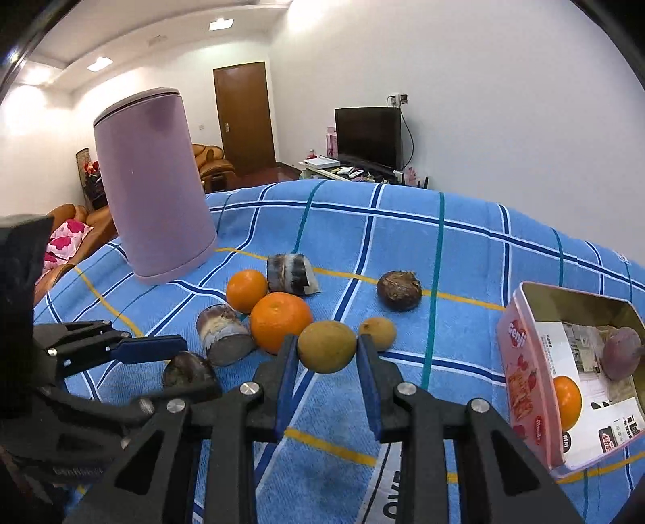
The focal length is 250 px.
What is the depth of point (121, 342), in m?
0.119
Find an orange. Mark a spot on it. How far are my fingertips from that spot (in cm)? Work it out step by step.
Where the fingertips would meet: at (327, 346), depth ~ 12.9 cm
Orange: at (278, 315), depth ~ 16.6 cm
Ahead = object depth - fingertip depth = 16.6 - 12.9 = 3.7 cm
Right of the fingertips ~ -3.3 cm
Down from the fingertips ~ -1.1 cm
Total distance = sqrt(ahead**2 + right**2 + down**2) = sqrt(3.7**2 + (-3.3)**2 + (-1.1)**2) = 5.1 cm
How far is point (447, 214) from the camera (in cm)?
24.2
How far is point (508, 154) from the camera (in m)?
0.874
